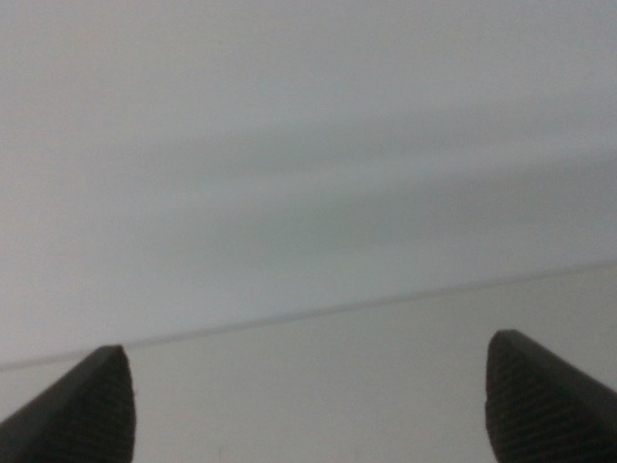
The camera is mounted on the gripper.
pixel <193, 302> camera distance: 57 cm
farther from viewpoint pixel <588, 221> vs pixel <84, 238>: pixel <588, 221>
pixel <278, 364> or pixel <7, 19> in front: pixel <7, 19>
pixel <148, 320> distance from lens: 57 cm
